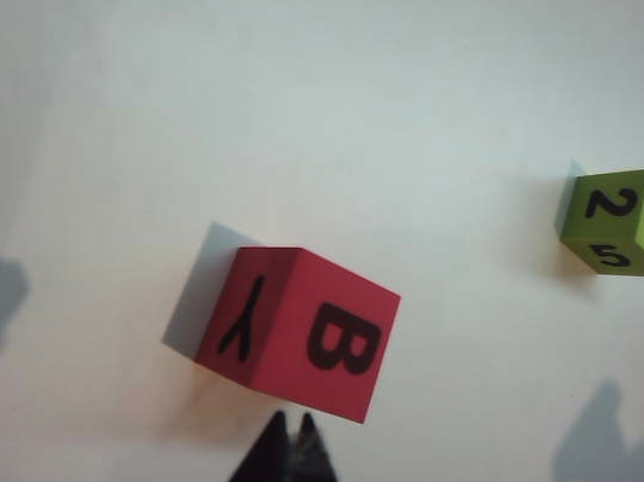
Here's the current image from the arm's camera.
If depth is the z coordinate along the optical axis, pointing away from the lens, is the depth of the lime green block at [626, 216] lower than that of the red block at [299, 331]?
=> no
If the picture stays fixed, which way must the frame move to put the lime green block at [626, 216] in the centre, left or right?
=> right
If you're looking at the red block at [299, 331] in the image and want to look at the lime green block at [626, 216] next, which way do you shift your gaze, left or right?
=> right
